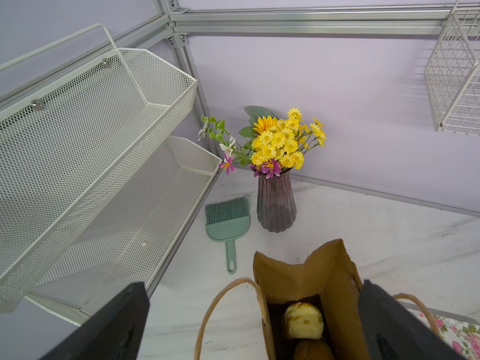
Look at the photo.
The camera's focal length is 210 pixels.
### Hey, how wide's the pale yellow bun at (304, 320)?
6.7 centimetres

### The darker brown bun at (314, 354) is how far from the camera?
33.8 centimetres

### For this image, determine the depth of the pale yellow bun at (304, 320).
35.0 centimetres

